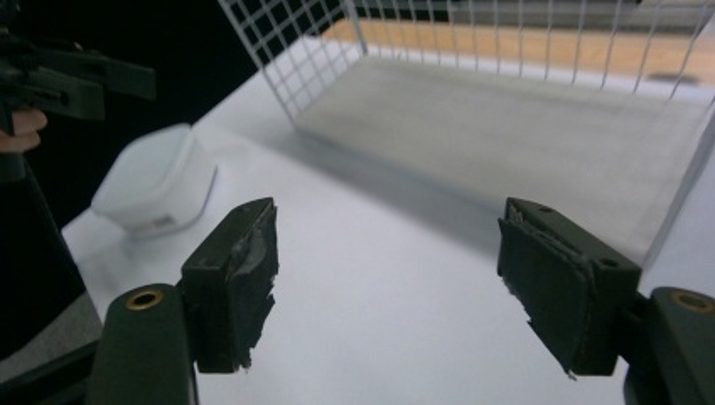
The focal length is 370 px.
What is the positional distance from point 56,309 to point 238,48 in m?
1.068

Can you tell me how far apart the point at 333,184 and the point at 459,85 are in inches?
6.95

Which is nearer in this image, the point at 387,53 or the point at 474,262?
the point at 474,262

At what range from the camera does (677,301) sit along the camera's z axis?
0.063 meters

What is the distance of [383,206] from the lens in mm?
350

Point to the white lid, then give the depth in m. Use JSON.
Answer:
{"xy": [155, 181], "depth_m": 0.396}

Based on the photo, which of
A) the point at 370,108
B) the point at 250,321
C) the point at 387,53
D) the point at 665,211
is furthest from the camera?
the point at 387,53

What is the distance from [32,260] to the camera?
112.9 centimetres

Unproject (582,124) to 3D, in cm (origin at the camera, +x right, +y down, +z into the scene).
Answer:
(19.3, -6.7, 31.2)

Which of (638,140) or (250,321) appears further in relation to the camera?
(638,140)

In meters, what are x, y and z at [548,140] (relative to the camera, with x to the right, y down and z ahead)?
(0.164, -0.052, 0.313)

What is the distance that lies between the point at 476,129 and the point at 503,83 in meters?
0.070

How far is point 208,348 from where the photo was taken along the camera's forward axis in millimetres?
72

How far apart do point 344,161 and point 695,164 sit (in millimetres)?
296

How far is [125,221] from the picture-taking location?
1.332 feet

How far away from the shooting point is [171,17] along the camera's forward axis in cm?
99.9

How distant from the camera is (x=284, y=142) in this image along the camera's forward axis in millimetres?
472

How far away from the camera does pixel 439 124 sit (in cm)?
37.4
